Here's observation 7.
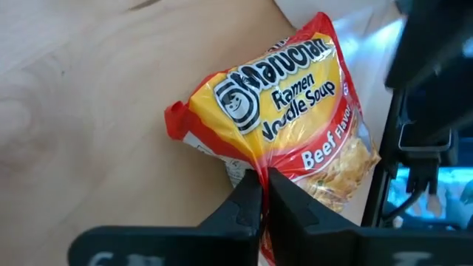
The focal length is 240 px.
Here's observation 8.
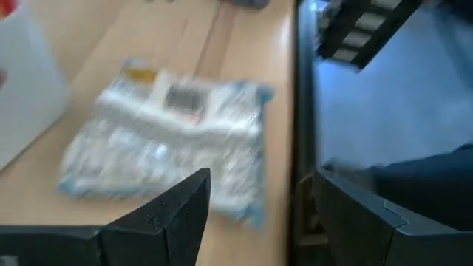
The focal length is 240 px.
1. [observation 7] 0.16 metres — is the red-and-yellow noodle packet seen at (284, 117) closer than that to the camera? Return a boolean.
true
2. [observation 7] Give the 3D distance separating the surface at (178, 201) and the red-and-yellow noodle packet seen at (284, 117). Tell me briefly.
Best guess: 0.062 metres.
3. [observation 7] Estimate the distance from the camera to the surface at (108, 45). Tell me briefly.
Close to 0.100 metres.
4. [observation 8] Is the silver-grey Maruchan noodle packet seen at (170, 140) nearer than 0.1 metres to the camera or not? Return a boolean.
false
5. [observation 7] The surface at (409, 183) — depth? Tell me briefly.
Roughly 0.235 metres.
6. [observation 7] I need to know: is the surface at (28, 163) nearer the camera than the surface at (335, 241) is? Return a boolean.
false
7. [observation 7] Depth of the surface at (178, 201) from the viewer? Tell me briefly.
Close to 0.111 metres.
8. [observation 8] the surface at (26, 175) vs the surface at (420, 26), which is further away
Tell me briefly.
The surface at (420, 26), I'd say.
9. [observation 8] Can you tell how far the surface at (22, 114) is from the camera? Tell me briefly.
Depth: 0.152 metres.
